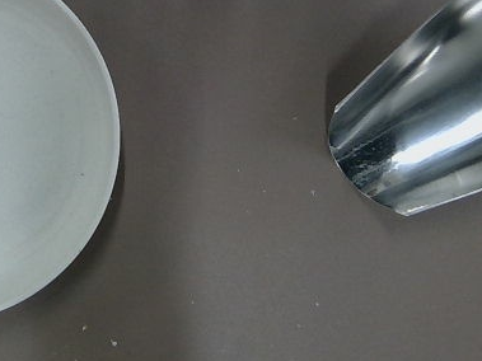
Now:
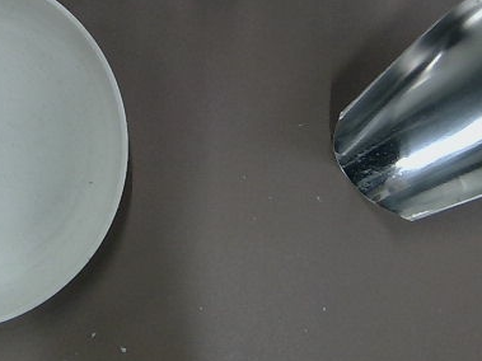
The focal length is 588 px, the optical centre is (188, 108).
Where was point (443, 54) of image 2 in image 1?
[441, 46]
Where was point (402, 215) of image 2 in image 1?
[397, 210]
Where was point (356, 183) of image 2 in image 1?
[351, 178]
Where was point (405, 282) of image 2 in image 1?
[399, 278]
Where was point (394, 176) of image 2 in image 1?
[390, 170]
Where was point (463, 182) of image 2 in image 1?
[459, 177]
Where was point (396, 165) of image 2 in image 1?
[391, 160]
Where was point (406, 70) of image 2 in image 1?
[403, 63]
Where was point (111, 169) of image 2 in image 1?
[103, 161]
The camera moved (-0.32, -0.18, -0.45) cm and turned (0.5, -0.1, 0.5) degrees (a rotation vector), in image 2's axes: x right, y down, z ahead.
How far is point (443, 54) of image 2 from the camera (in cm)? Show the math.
Match in image 1: (441, 46)
Lens distortion: small
With the camera's turn undone = (441, 46) rotated by (-0.5, 0.1, -0.5) degrees = (441, 49)
Disparity in y = 49 − 54 = -5 px, too small to triangulate
Depth by eye ≈ 30.6 cm
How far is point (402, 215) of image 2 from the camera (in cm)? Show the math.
Match in image 1: (397, 210)
Lens distortion: small
With the camera's turn undone = (397, 210) rotated by (-0.5, 0.1, -0.5) degrees = (399, 214)
Disparity in x = 399 − 402 = -3 px, too small to triangulate
Depth by eye ≈ 32.0 cm
